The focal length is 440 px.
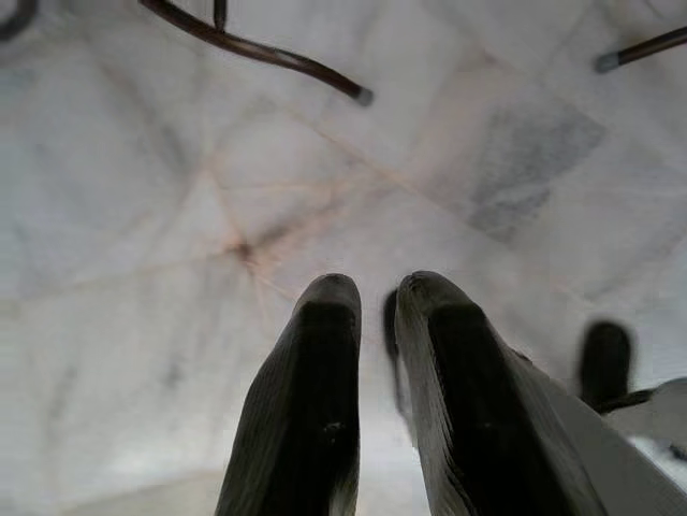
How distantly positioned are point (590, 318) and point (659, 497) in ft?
2.26

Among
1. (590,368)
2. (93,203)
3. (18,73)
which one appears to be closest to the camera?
(590,368)

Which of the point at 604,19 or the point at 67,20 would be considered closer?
the point at 604,19

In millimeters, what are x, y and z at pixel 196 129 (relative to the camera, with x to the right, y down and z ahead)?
(-258, -216, 725)

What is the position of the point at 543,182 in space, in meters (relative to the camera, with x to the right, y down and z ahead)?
(0.306, -0.121, 0.687)

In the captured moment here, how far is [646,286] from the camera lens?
67.4cm

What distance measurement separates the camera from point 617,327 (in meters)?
0.67

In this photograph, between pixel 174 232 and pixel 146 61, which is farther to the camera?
pixel 146 61

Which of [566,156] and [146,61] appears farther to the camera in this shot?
[146,61]

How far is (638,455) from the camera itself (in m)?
0.07

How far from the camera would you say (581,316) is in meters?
0.67

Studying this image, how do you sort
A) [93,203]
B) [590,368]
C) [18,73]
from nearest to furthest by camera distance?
[590,368] < [93,203] < [18,73]

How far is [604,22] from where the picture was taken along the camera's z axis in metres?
0.76

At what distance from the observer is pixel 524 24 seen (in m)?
0.75

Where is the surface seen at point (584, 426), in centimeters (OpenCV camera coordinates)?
(3.9, 2.8, 7.3)

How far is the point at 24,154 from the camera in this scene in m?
0.83

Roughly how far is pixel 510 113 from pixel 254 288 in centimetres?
49.6

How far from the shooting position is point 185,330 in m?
0.68

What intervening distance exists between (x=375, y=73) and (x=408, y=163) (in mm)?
161

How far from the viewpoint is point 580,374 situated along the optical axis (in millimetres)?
665

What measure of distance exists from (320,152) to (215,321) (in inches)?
12.40

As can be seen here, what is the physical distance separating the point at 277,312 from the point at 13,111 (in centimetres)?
69.6

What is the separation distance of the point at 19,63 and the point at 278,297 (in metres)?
0.74
